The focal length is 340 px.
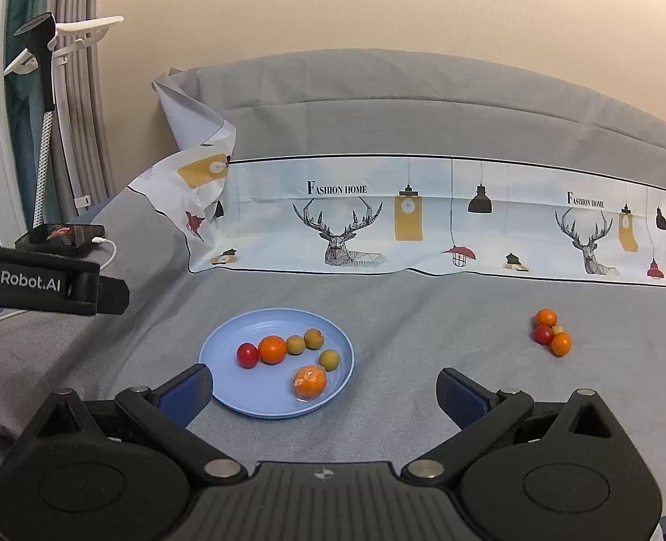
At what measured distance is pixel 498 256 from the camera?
0.691 m

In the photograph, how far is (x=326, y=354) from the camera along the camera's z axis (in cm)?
43.3

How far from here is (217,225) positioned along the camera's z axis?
2.529 ft

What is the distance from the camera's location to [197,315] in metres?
0.521

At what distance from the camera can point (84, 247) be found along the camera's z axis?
38.5 centimetres

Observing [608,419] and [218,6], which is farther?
[218,6]

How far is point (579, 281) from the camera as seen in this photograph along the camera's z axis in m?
0.617

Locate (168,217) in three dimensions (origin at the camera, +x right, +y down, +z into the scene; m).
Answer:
(-0.306, -0.102, 0.589)

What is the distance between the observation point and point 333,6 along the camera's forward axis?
696 millimetres

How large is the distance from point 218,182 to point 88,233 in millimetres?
358

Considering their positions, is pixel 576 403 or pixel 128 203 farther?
pixel 128 203

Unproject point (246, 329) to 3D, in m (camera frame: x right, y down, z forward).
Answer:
(-0.125, 0.085, 0.486)

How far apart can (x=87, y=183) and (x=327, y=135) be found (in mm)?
785

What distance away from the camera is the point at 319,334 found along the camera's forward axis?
46.6 centimetres

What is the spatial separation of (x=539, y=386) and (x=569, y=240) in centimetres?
48.7

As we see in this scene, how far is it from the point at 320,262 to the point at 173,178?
0.351 metres

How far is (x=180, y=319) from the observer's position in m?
0.506

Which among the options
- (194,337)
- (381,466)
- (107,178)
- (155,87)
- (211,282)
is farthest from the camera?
(107,178)

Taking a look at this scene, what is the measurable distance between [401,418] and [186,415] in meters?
0.316

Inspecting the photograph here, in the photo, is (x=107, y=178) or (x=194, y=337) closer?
(x=194, y=337)

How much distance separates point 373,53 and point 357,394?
2.233 feet

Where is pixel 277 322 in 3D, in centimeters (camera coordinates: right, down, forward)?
(-8.1, 7.7, 50.3)

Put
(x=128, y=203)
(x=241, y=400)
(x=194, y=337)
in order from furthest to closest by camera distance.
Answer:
(x=128, y=203), (x=194, y=337), (x=241, y=400)
